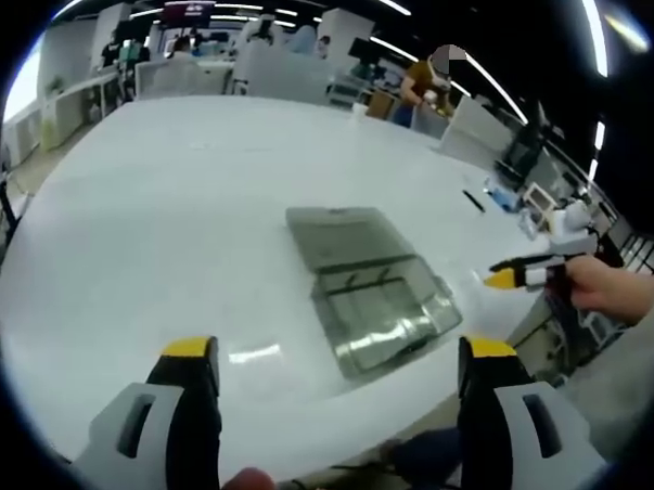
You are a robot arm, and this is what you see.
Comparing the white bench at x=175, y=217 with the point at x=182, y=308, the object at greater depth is the white bench at x=175, y=217.
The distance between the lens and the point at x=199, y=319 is 20.9cm.
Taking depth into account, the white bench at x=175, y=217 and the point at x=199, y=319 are 17.1cm apart.
